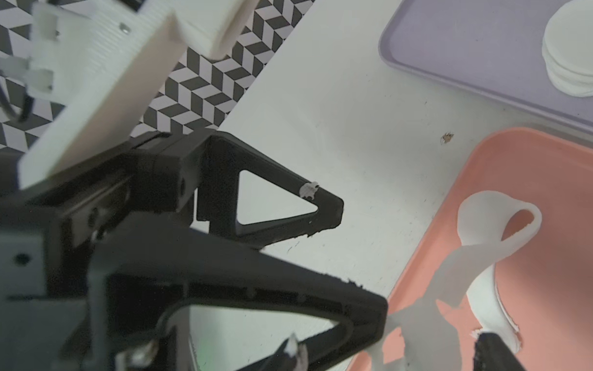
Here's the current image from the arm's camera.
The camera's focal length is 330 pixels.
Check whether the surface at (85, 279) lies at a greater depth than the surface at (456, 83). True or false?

false

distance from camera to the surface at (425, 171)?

10 inches

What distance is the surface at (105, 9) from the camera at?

4 inches

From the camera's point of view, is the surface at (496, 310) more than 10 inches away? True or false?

false

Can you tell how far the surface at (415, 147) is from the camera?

11 inches

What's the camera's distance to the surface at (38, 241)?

3 inches

